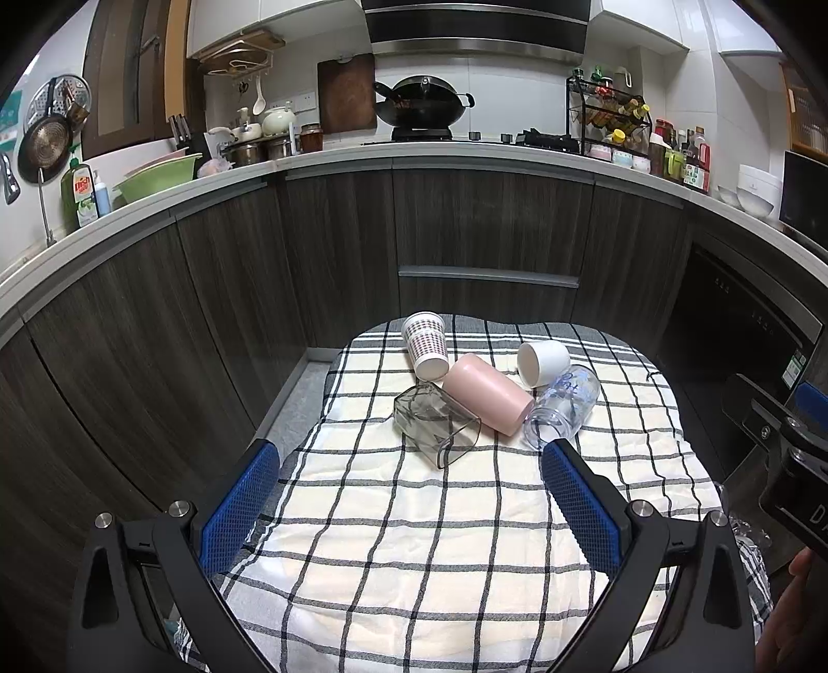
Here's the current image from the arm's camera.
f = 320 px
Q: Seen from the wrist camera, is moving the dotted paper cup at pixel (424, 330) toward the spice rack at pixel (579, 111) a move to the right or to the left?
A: right
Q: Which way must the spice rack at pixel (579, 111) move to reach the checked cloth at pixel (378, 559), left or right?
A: left
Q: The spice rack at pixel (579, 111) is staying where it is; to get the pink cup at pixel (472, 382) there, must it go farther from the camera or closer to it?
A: farther
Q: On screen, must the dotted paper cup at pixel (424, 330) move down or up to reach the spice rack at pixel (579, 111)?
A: up
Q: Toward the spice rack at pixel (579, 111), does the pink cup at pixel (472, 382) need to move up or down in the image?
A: up
